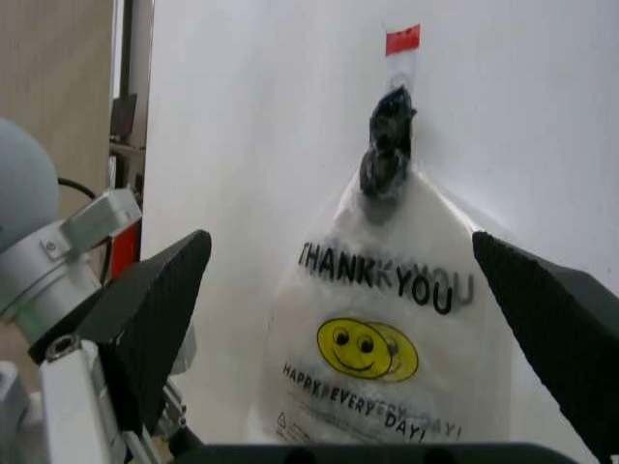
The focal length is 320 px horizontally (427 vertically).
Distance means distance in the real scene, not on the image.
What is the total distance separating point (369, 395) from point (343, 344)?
0.203 feet

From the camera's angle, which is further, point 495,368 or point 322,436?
point 322,436

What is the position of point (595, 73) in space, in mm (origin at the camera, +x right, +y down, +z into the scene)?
(301, -125, 322)

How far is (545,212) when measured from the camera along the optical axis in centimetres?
34.4

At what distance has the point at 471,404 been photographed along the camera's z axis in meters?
0.367

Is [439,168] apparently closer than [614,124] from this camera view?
No

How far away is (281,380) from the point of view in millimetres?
494

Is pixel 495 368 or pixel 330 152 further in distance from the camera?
pixel 330 152

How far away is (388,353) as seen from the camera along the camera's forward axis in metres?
0.430

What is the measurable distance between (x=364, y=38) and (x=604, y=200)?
0.344m

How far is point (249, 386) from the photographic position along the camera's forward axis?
63.3 centimetres

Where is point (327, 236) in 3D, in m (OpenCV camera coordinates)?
(0.032, 0.002, 0.471)

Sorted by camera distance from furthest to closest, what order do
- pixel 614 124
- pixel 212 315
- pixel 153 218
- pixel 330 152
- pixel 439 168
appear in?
1. pixel 153 218
2. pixel 212 315
3. pixel 330 152
4. pixel 439 168
5. pixel 614 124

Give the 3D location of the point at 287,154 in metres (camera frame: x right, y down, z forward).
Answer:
(-0.034, -0.112, 0.585)

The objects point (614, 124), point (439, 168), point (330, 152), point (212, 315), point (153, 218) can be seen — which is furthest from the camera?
point (153, 218)

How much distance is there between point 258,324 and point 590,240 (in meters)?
0.508

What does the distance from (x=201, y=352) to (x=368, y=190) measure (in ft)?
1.684

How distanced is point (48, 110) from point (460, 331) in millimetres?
2183

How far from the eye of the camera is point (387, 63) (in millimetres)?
465

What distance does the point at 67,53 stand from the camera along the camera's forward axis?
1.757 metres

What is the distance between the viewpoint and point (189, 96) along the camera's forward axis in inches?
31.68

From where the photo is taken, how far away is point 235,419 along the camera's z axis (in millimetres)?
659

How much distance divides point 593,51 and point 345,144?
0.301 meters
